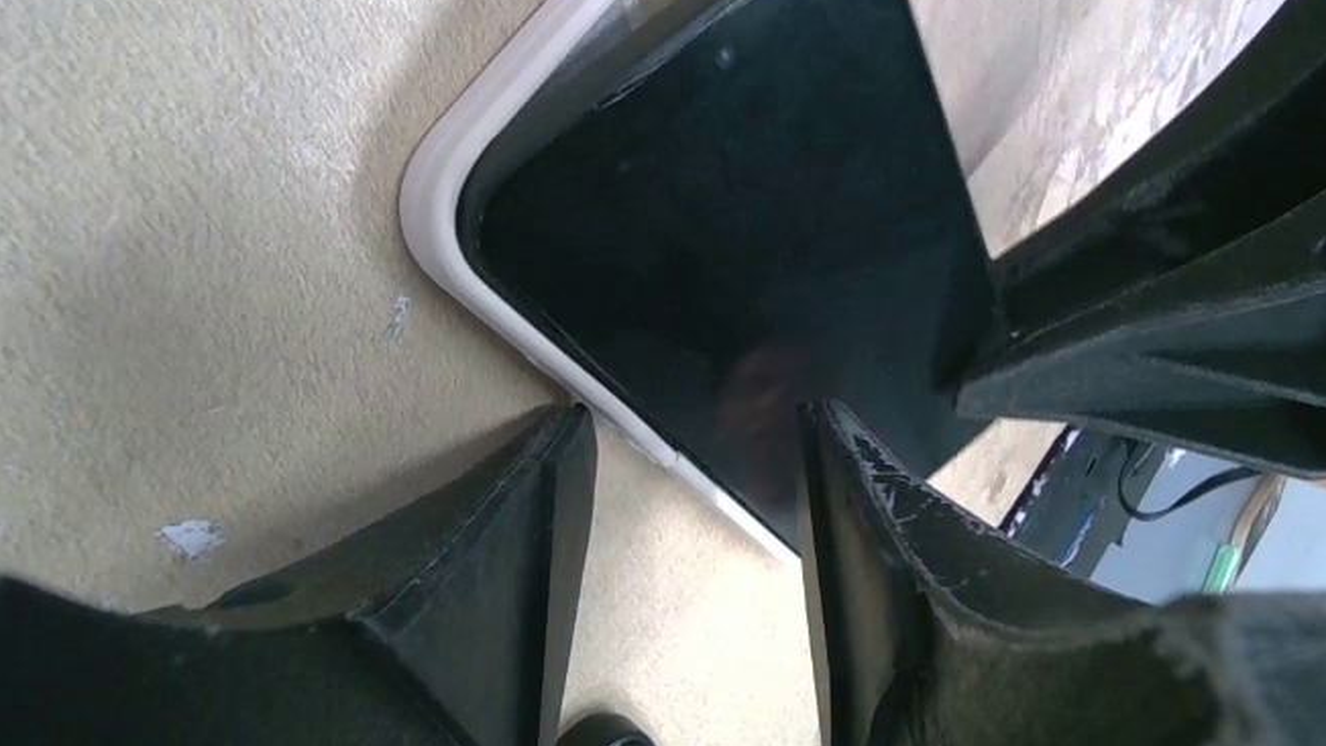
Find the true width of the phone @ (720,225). 7.3cm
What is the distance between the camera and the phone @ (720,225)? 13.5cm
